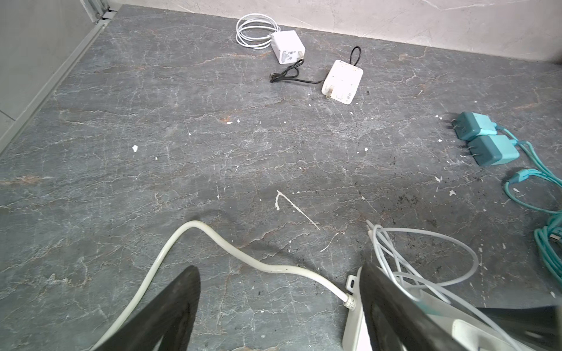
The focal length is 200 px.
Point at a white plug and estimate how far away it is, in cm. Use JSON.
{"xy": [287, 46], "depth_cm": 36.1}
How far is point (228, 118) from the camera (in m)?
0.306
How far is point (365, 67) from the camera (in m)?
0.400
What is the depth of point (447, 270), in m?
0.236
